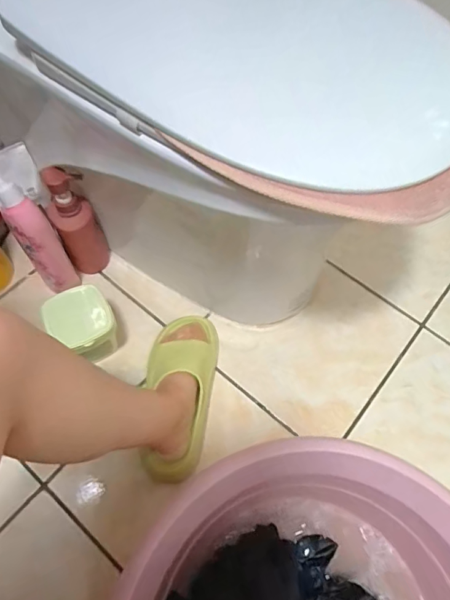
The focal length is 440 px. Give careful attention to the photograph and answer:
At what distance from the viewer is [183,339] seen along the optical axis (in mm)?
723

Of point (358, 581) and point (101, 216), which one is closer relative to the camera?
point (358, 581)

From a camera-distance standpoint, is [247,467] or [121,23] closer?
[247,467]

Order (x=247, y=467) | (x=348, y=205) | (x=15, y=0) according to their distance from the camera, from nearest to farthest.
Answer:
(x=348, y=205) < (x=247, y=467) < (x=15, y=0)

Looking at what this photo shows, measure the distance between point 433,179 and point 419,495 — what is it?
14.21 inches

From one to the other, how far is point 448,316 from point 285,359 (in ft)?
1.064

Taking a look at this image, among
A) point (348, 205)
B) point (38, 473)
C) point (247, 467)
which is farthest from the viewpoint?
point (38, 473)

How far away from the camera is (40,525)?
25.12 inches

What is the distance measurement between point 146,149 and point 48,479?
510 mm

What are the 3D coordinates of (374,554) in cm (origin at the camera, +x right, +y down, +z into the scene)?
(20.7, 35.4, 60.9)

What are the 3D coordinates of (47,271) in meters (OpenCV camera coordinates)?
(-0.296, -0.048, 0.732)

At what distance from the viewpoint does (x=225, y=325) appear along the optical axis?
31.08 inches

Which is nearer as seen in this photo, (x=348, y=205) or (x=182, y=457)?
(x=348, y=205)

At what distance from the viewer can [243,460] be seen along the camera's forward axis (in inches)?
20.17

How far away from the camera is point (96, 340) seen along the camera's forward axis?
662 mm

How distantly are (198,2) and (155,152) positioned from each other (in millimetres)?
482

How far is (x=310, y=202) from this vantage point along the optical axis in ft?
1.253

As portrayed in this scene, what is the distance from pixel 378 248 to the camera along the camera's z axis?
33.60 inches

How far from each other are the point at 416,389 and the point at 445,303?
0.192m

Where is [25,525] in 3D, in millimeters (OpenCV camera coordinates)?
(-289, 327, 636)

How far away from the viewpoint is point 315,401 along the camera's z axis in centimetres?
73.7

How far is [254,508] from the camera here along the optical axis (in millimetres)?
627

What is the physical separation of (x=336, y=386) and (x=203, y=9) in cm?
69.9
